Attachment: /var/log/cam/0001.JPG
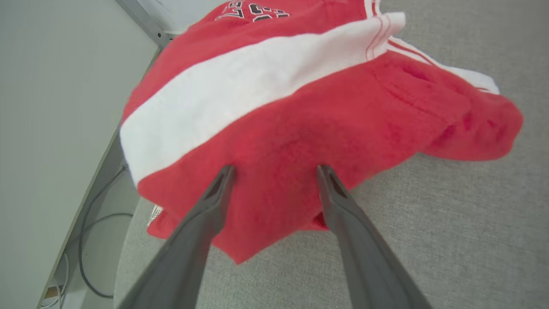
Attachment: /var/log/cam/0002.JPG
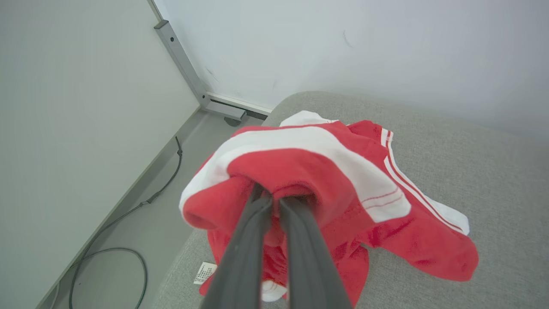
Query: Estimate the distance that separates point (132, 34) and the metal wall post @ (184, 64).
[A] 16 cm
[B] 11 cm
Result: A
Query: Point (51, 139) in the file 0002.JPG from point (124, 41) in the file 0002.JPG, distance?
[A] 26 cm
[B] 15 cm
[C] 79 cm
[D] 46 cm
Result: A
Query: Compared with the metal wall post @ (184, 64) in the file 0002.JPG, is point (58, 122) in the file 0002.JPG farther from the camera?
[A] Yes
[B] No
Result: B
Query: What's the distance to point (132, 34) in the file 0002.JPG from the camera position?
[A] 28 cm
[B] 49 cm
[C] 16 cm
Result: B
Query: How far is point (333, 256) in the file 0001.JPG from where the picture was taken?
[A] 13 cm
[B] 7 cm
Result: A
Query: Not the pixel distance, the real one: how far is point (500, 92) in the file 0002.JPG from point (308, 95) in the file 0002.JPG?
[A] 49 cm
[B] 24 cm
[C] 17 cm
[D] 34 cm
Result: D
